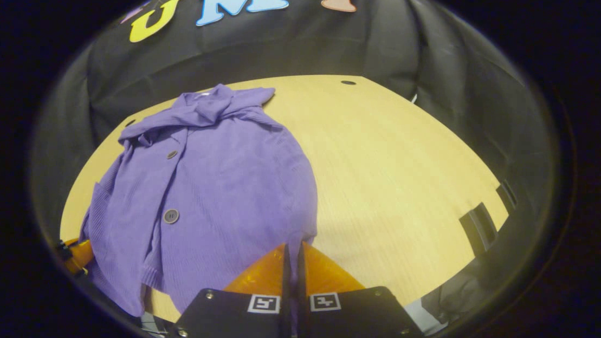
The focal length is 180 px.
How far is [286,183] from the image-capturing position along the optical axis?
0.188m

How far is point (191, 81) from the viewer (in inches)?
20.23

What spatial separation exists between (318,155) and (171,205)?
202 millimetres

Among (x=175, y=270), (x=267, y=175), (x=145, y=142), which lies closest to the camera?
(x=175, y=270)

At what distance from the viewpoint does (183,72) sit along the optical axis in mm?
472

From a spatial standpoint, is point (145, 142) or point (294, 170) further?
point (145, 142)

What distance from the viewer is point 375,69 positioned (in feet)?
1.901

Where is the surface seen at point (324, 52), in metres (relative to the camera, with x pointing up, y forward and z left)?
(0.514, 0.530, -0.099)

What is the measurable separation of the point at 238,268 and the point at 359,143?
24.3 centimetres

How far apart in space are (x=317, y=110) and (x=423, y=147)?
0.221 meters

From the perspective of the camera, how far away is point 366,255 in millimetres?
135

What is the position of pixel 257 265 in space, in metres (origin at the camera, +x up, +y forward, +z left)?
(-0.074, 0.099, 0.029)

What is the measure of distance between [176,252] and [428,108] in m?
0.899

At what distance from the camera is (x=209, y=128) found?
27.3cm

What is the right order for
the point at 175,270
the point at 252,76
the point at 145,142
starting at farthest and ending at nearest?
1. the point at 252,76
2. the point at 145,142
3. the point at 175,270

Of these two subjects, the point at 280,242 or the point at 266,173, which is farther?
the point at 266,173

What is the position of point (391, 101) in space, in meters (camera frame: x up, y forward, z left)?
(0.214, 0.403, -0.254)

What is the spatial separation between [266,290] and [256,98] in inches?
14.60

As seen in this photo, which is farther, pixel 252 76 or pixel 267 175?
pixel 252 76

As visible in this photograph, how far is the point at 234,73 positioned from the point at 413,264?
0.764m

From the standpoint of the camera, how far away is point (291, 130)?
0.922 feet

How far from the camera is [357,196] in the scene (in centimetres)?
18.4

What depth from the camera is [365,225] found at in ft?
0.521
